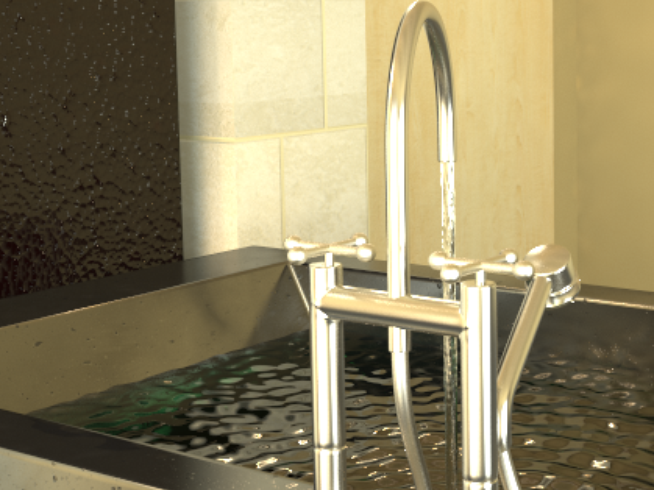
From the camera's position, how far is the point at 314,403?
49.3 inches

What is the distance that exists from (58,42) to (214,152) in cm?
51

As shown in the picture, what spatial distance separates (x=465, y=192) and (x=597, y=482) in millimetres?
2679

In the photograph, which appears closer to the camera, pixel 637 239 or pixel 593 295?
pixel 593 295

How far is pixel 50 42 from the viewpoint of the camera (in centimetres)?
264

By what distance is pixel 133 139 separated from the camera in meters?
2.82

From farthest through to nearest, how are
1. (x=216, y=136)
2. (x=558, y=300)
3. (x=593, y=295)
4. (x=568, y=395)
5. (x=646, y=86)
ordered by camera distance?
1. (x=646, y=86)
2. (x=216, y=136)
3. (x=593, y=295)
4. (x=568, y=395)
5. (x=558, y=300)

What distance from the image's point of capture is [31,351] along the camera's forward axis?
2090mm

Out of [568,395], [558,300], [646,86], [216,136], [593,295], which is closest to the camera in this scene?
[558,300]

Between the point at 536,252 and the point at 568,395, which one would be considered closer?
the point at 536,252

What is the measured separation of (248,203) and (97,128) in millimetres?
445

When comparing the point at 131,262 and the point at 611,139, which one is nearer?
the point at 131,262

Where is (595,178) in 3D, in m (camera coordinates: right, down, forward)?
(0.94, -0.23, 4.80)

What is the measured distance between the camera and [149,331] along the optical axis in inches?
88.6

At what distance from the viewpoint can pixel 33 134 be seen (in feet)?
8.64

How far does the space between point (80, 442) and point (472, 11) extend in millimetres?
2964

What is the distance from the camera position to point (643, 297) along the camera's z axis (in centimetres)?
213

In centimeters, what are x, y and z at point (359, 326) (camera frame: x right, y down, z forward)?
(6, 14, 244)

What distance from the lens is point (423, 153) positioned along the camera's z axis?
411cm

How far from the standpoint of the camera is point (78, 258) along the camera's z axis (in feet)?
9.01

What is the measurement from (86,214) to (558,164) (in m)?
2.36

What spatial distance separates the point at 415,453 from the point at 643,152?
142 inches

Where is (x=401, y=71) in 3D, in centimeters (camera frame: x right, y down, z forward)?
(6, -15, 117)
